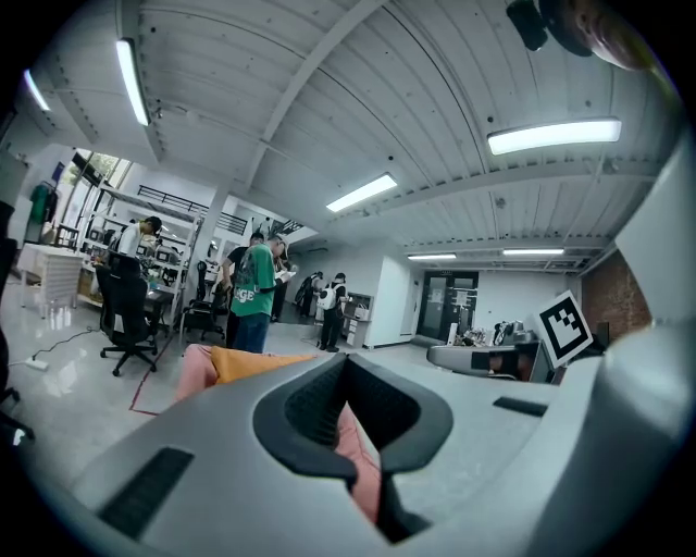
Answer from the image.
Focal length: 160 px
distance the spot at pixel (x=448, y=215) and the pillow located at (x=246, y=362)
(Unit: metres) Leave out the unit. 3.385
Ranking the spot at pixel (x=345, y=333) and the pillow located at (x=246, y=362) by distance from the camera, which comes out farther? spot at pixel (x=345, y=333)
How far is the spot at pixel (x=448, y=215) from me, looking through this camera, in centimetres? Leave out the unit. 262.0
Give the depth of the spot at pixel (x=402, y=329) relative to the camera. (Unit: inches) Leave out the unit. 192.4
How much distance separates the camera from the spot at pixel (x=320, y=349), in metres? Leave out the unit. 3.184
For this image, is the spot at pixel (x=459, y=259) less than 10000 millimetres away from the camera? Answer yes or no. yes
